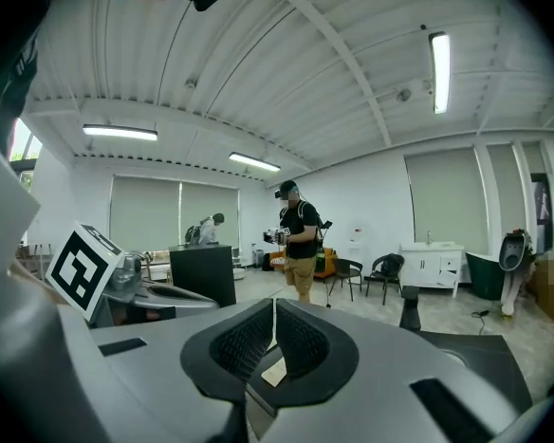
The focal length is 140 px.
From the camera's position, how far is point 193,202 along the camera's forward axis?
11.666 feet

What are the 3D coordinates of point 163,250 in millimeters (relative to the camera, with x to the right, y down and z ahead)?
(-2847, 713, 3014)

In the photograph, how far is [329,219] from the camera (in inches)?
129.51

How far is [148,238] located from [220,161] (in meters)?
2.603

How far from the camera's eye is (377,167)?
253.6 cm

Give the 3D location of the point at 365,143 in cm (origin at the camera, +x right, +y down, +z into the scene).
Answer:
(182.9, -163.2, 250.5)

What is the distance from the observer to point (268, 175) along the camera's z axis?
4430mm

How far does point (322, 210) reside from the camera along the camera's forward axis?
3450mm

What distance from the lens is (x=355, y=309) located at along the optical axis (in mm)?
1648

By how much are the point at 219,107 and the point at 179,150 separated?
61.41 inches

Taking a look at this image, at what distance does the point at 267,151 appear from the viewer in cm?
260.6

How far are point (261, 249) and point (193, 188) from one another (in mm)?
2761

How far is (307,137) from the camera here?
247.3cm

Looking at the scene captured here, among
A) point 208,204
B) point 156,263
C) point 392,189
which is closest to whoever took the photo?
point 392,189

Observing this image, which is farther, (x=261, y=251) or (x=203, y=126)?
(x=261, y=251)

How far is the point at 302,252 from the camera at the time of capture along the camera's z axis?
4.481 ft

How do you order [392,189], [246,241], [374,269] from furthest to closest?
1. [246,241]
2. [392,189]
3. [374,269]

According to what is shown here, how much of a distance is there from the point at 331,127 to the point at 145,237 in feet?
15.109

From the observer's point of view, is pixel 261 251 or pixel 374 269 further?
pixel 261 251

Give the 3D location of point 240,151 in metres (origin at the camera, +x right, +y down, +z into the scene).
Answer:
(-0.796, -1.539, 2.928)

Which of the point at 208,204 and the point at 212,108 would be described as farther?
the point at 208,204

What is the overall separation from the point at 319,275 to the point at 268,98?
3.192 m

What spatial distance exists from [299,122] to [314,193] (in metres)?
1.857
